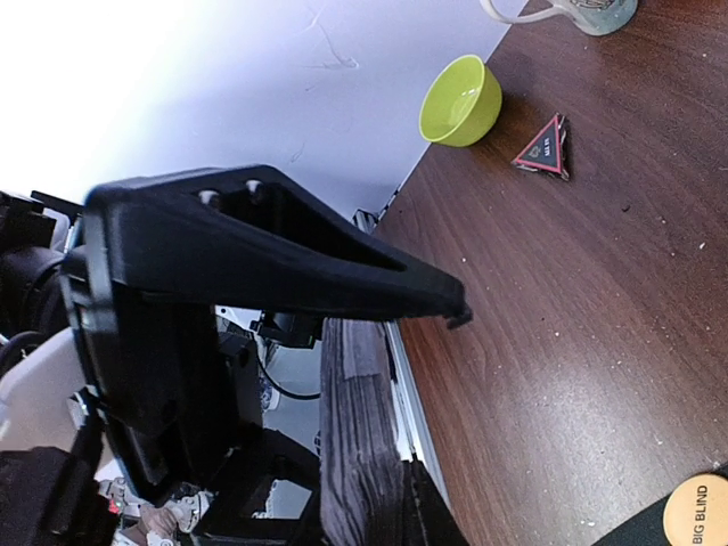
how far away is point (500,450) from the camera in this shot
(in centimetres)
approximately 27.7 cm
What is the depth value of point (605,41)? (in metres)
approximately 0.267 m
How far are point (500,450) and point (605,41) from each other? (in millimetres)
approximately 378 mm
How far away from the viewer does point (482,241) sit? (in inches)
approximately 14.5 in
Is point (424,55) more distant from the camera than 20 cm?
yep
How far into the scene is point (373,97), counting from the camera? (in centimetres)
approximately 52.1 cm
